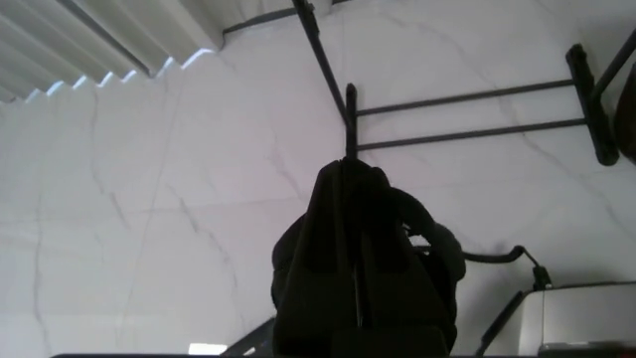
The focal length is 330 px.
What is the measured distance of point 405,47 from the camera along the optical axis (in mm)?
1252

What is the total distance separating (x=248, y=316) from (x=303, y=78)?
0.930 m

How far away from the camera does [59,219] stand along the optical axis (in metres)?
1.447

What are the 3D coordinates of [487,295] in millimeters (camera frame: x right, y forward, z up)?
(452, 848, -302)

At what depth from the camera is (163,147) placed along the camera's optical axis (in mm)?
1429

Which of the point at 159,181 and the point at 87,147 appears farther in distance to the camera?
the point at 87,147

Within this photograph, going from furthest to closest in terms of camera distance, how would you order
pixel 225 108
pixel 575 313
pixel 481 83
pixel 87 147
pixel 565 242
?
pixel 87 147 → pixel 225 108 → pixel 481 83 → pixel 565 242 → pixel 575 313

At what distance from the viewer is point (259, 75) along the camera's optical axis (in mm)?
1427

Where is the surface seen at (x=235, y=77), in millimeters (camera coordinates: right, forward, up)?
(-368, 1468, 475)

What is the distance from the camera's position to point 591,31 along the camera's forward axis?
1.049 meters

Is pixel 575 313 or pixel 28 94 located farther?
pixel 28 94

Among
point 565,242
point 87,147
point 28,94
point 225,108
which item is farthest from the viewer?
point 28,94

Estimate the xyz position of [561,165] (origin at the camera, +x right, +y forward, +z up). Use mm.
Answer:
(703, 917, 46)

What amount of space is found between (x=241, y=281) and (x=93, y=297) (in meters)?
0.619

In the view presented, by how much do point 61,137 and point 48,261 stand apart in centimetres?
67.8

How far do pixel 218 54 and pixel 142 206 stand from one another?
31.38 inches

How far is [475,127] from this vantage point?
3.414 ft

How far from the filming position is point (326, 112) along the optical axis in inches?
48.86

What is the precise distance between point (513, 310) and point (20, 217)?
2016mm

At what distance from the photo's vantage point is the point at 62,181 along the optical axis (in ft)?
5.073

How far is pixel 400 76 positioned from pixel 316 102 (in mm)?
334

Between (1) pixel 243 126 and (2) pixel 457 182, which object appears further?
(1) pixel 243 126

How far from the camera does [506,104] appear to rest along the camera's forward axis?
3.404 ft
